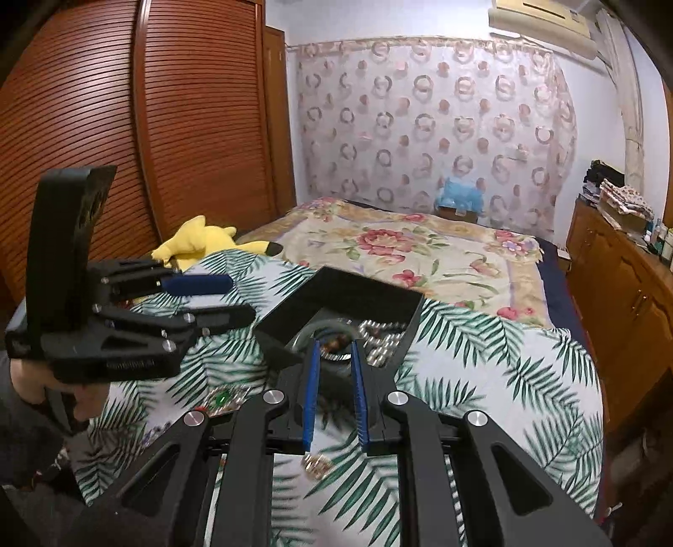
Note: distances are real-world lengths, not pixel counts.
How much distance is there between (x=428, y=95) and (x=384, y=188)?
0.877 m

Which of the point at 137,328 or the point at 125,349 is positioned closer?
the point at 125,349

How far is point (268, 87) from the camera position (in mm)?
1084

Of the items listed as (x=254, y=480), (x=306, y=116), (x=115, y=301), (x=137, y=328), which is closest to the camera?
(x=254, y=480)

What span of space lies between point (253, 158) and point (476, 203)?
1.555 meters

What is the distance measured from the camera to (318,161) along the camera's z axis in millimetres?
2168

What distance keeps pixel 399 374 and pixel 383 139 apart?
2.023 meters

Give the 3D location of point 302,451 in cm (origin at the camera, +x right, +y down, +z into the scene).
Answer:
(-1.0, 4.9, 6.4)

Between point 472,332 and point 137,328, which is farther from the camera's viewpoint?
point 472,332

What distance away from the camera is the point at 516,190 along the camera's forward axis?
149.8 centimetres

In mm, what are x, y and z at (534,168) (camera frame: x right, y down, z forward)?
(1455, -845, 1328)

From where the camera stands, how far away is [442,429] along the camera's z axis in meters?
0.068

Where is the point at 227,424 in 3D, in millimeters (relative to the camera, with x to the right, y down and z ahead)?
(-33, 43, 67)

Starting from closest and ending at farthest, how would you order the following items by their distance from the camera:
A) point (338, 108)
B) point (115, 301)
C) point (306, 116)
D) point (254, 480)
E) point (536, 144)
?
1. point (254, 480)
2. point (115, 301)
3. point (536, 144)
4. point (338, 108)
5. point (306, 116)

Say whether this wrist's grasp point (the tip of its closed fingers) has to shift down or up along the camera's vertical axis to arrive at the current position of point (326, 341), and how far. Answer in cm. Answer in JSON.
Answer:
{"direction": "down", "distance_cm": 2.1}

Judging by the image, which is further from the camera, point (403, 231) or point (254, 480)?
point (403, 231)

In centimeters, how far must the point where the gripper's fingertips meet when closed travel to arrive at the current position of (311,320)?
18.7

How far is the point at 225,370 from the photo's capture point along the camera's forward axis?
0.855ft

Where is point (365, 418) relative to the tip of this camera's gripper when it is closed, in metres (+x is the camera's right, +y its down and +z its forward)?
(0.008, 0.006, -0.056)

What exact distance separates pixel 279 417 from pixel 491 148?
82.51 inches

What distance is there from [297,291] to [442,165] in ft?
6.300

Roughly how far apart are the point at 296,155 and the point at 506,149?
1838mm

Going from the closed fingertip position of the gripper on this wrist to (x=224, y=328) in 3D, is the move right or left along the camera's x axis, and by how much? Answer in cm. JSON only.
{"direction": "left", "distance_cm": 7.0}

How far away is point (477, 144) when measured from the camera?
1.507 metres

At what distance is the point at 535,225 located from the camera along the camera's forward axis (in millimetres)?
1517

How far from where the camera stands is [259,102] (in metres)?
1.084

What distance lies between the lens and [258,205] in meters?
1.327
